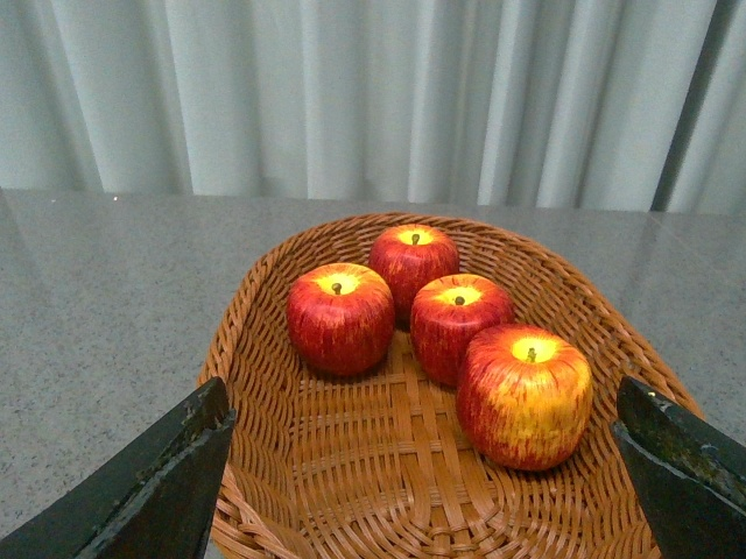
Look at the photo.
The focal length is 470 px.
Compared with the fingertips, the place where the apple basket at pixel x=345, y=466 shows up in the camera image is lower.
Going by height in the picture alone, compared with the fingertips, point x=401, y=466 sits lower.
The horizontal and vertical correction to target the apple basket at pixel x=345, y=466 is 2.3 cm to the left and 13.7 cm down.
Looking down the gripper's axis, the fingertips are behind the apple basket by 8.8 cm.
